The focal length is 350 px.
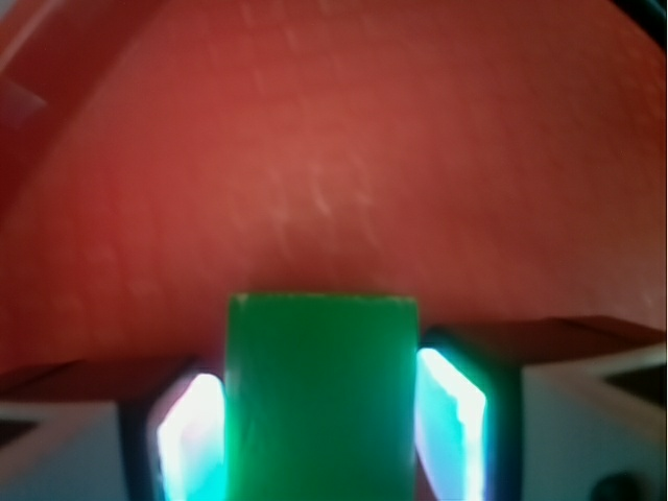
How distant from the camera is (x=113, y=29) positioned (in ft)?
0.340

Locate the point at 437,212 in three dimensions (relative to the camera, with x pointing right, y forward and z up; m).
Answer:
(0.037, 0.105, 0.013)

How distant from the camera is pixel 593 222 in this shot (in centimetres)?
10.5

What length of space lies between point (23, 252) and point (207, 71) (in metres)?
0.081

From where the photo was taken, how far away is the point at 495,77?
10.8 cm

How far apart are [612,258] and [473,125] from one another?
0.062 meters

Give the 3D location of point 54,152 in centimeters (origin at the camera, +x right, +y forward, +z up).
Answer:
(-8.3, 10.2, 3.2)

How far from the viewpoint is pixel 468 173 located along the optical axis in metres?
0.106

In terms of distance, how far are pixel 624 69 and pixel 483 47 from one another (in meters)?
0.055

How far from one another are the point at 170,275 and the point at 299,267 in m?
0.038

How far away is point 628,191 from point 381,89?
89mm

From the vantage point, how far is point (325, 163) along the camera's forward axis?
106mm

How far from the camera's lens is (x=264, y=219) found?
0.341 feet

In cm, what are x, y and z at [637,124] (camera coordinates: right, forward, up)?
(11.1, 10.7, 4.5)

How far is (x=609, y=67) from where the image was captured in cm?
10.9

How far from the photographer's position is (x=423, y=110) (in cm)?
10.7

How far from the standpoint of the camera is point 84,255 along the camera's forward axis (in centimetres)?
10.1
